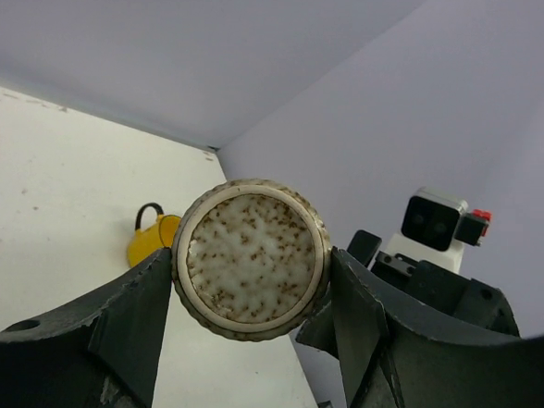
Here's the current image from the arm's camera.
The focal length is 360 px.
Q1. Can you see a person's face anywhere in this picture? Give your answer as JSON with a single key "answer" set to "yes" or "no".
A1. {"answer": "no"}

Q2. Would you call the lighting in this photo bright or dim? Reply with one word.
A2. Dim

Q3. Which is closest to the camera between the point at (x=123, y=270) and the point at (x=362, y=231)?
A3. The point at (x=362, y=231).

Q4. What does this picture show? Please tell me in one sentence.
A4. A black gripper holds a round, cream-colored object with brown speckles above a white surface, with a yellow mug behind it and another piece of black and white robotic equipment on the right.

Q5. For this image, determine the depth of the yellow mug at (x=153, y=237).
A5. I'd say 55.3 centimeters.

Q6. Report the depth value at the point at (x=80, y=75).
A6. Estimated at 62.6 centimeters.

